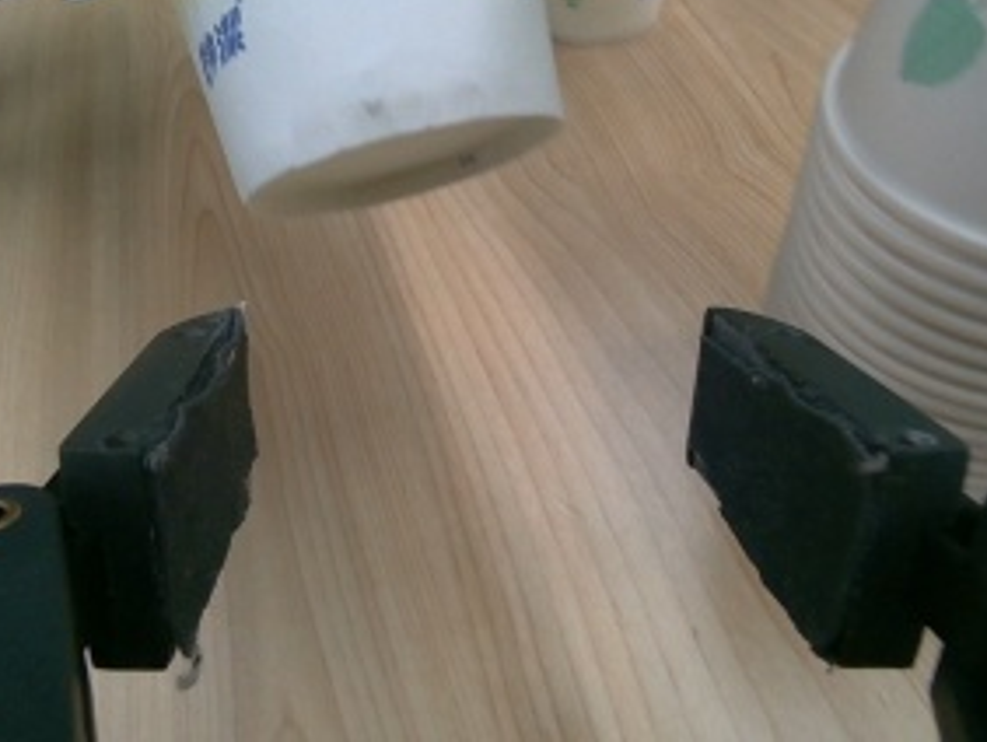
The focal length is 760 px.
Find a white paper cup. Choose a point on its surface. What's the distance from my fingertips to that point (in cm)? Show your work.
Where the fingertips would meet: pixel (471, 366), depth ≈ 11.2 cm
White paper cup: pixel (365, 15), depth ≈ 9.7 cm
Forward = object depth - fingertip depth = 9.7 - 11.2 = -1.5 cm
Right of the fingertips ≈ -1.5 cm
Down from the fingertips ≈ -4.6 cm
Total distance = sqrt(forward^2 + right^2 + down^2) = sqrt((-1.5)^2 + (-1.5)^2 + (-4.6)^2) = 5.1 cm
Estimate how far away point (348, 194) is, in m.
0.117
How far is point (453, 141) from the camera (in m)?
0.105
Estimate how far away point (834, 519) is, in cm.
7.0
